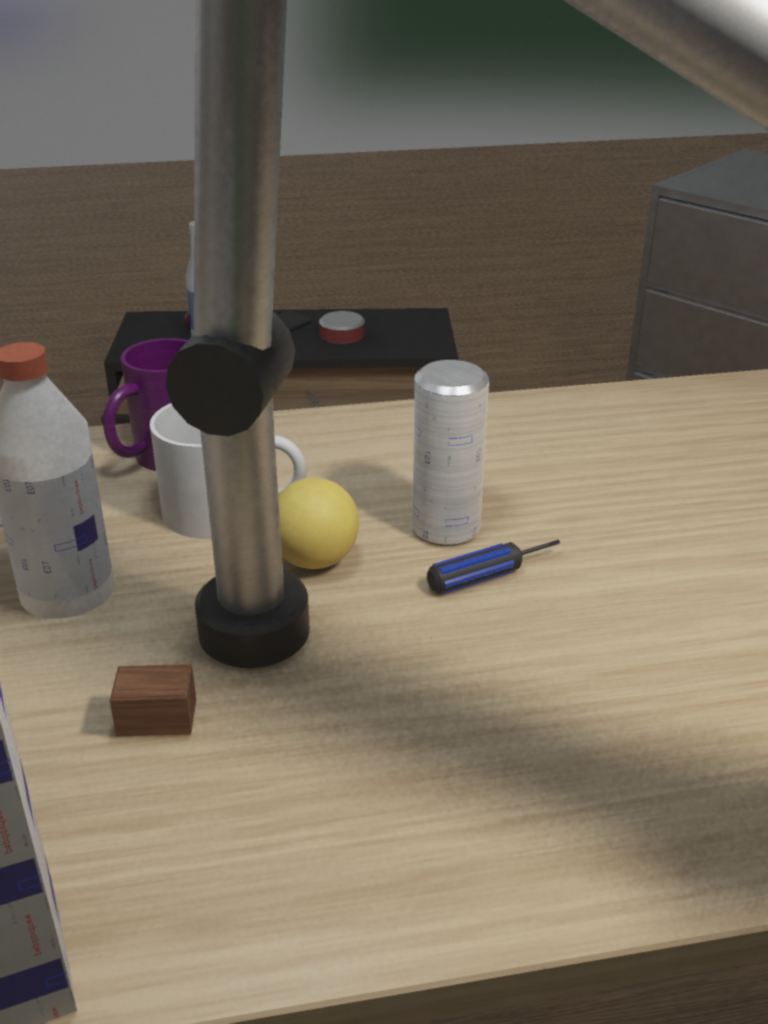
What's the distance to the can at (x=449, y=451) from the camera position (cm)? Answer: 76.4 cm
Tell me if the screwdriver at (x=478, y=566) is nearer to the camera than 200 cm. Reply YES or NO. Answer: YES
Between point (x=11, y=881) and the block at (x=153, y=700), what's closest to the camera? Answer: point (x=11, y=881)
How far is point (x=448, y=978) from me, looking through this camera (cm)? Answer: 50.9 cm
